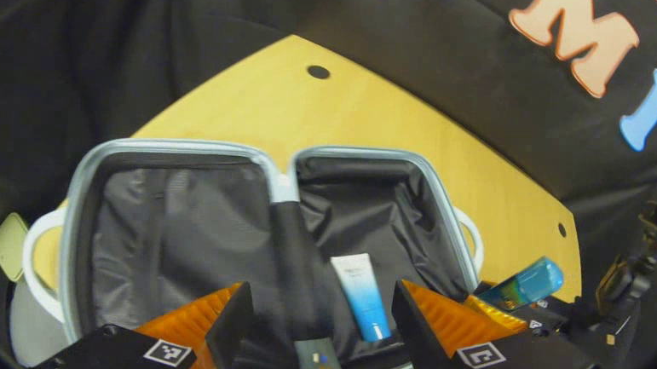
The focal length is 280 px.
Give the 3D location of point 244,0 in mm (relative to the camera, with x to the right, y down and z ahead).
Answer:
(-223, -547, 537)

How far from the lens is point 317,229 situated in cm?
32.1

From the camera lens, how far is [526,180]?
63.8cm

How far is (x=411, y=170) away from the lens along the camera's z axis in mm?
392

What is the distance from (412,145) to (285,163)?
0.270 metres

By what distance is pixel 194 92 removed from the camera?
1.302ft

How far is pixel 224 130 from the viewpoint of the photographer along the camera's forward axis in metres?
0.377

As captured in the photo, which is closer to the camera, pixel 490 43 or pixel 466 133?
pixel 490 43

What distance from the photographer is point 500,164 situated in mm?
619

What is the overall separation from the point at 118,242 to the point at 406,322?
261mm

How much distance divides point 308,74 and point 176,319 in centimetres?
55.7

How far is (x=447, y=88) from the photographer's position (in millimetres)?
566

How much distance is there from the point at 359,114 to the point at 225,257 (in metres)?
0.394

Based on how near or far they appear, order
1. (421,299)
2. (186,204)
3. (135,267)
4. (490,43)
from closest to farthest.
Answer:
(421,299) → (135,267) → (186,204) → (490,43)

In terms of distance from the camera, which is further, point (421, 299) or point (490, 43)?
point (490, 43)

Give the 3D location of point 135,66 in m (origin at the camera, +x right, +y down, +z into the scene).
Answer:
(-0.572, -0.387, 0.582)

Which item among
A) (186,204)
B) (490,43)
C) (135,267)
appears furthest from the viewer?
(490,43)

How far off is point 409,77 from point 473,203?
363 mm

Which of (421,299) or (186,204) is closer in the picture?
(421,299)

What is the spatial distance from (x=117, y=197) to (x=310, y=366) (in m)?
0.274

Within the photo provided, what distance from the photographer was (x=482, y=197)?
514mm

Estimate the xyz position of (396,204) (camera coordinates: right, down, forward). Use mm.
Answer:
(100, 33, 390)

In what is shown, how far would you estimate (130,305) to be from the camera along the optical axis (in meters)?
0.175
